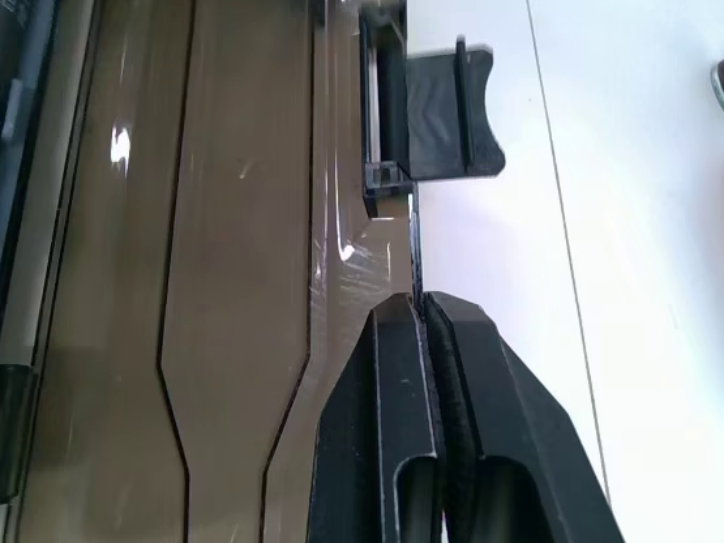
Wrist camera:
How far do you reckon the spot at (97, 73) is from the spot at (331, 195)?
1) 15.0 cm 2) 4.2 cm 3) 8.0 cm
3
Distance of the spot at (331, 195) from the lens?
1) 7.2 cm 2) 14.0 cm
2
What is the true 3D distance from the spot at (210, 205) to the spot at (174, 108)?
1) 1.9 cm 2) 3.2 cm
2
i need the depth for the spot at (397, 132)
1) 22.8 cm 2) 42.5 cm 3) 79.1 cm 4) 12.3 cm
4
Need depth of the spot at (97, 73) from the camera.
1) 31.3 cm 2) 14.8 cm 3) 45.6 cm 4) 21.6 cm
2
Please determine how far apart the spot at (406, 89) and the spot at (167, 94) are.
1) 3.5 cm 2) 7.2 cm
2
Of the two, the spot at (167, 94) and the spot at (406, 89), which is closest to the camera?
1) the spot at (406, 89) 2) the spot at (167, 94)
1
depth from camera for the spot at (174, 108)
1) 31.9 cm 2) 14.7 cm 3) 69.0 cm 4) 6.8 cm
2
